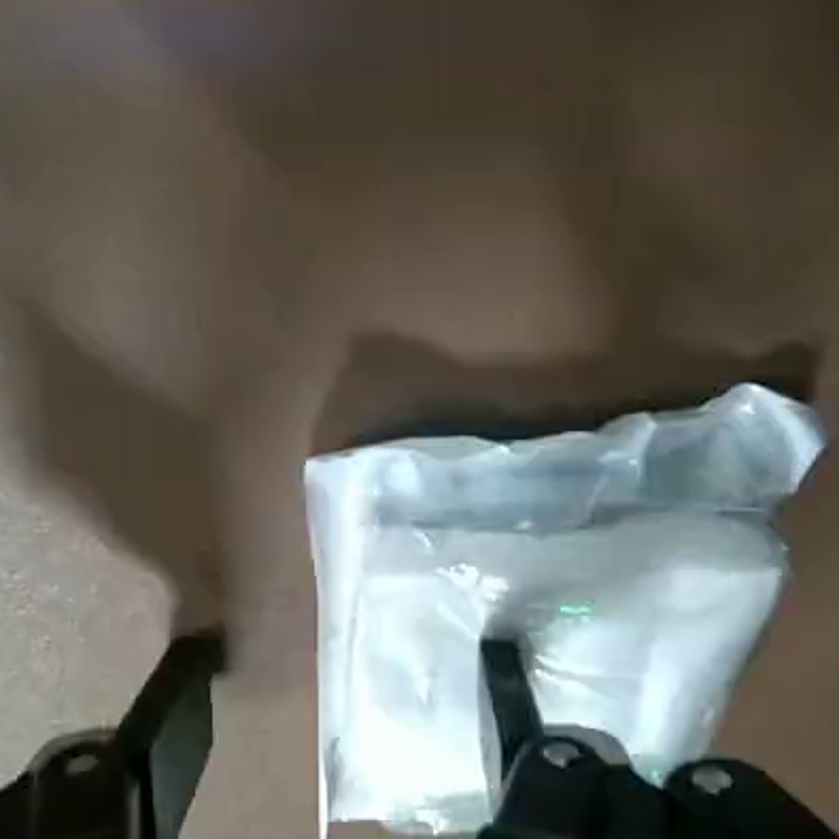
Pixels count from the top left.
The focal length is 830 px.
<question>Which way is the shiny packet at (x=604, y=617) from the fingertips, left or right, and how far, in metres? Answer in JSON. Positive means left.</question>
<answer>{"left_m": -0.046}</answer>
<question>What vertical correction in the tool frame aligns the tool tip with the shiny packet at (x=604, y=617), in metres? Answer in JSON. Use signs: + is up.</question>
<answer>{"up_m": 0.015}</answer>
